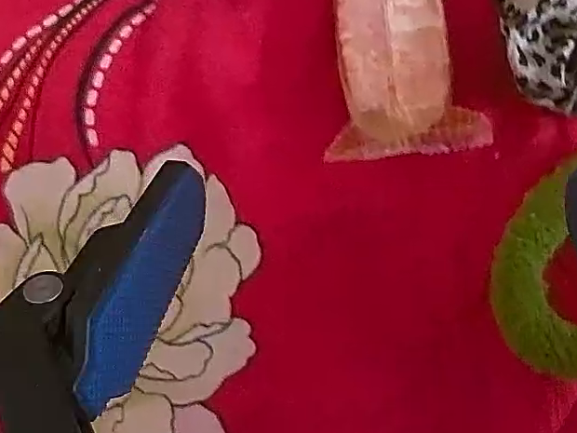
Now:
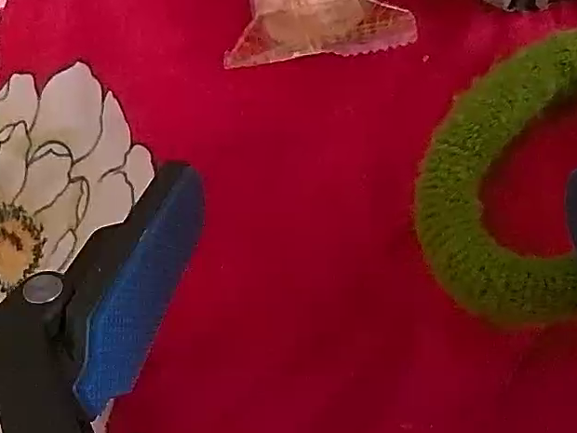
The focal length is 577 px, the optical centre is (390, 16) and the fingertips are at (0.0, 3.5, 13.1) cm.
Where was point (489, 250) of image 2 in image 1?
[553, 322]
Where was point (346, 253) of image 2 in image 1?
[430, 322]
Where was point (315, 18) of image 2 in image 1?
[406, 122]
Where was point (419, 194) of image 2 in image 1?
[495, 276]
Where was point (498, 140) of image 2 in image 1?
[562, 232]
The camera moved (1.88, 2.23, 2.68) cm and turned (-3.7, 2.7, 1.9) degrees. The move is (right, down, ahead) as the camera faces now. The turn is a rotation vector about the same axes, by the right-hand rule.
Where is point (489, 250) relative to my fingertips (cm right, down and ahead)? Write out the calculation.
In image 1: (553, 322)
Lens distortion: too large to triangulate
Depth ≈ 12.0 cm
Right of the camera ≈ 2.2 cm
Down from the camera ≈ 5.2 cm
From the fingertips = (right, down, depth) − fingertips = (2.2, 5.2, 12.0) − (0.0, 3.5, 13.1) = (2.2, 1.7, -1.1) cm
Between the fingers? maybe
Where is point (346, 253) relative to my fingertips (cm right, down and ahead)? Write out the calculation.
In image 1: (430, 322)
Lens distortion: too large to triangulate
Depth ≈ 14.0 cm
Right of the camera ≈ -1.1 cm
Down from the camera ≈ 6.1 cm
From the fingertips = (right, down, depth) − fingertips = (-1.1, 6.1, 14.0) − (0.0, 3.5, 13.1) = (-1.1, 2.6, 0.9) cm
Between the fingers? no
